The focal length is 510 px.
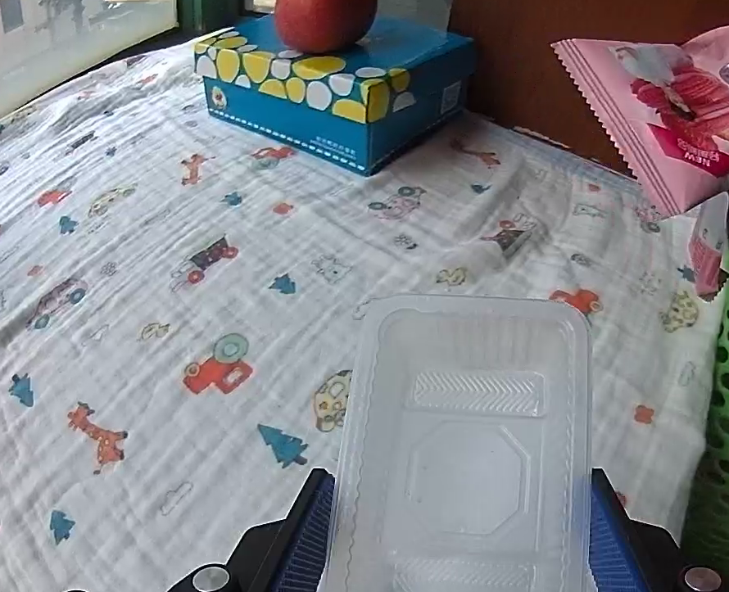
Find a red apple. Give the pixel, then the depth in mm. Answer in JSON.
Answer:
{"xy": [326, 5], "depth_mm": 349}

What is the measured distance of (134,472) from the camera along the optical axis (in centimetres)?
23.2

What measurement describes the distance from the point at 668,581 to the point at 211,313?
28.6 centimetres

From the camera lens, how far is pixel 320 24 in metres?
0.358

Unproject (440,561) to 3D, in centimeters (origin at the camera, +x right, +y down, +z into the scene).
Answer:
(1.8, 7.0, 11.9)

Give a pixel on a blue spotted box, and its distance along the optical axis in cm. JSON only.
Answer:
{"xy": [332, 97], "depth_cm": 36.4}

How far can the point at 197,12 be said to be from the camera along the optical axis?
2.221 feet

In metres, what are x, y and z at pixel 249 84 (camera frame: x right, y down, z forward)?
(-0.107, -0.186, 0.412)

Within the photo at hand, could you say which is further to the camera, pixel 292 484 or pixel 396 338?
pixel 292 484

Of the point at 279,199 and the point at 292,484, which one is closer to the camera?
the point at 292,484

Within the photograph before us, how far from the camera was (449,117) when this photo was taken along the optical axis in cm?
46.3

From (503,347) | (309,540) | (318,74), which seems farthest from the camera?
(318,74)

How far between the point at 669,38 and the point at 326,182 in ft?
1.025

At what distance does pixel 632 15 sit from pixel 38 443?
525 millimetres

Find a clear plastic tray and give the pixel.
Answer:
(464, 470)

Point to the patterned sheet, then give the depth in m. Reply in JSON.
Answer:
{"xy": [128, 355], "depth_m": 0.284}

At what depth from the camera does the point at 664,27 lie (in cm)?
32.4

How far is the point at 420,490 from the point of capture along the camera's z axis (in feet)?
0.433

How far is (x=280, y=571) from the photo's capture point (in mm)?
78

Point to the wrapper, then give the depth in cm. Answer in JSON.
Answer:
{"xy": [693, 110], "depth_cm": 14.8}

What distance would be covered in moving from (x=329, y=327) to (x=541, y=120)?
0.306 m

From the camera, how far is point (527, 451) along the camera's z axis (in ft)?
0.438
